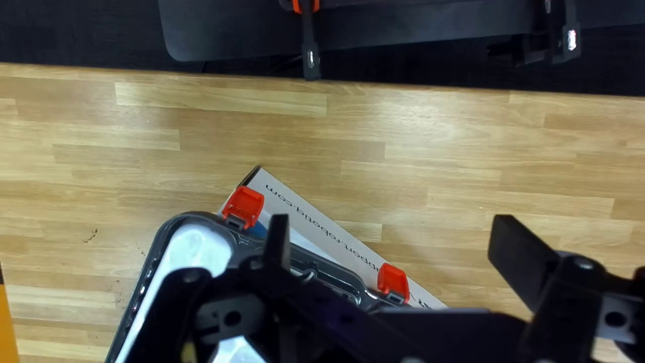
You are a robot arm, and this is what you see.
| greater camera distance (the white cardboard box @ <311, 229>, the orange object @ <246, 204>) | the white cardboard box |
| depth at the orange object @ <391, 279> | 0.365 metres |
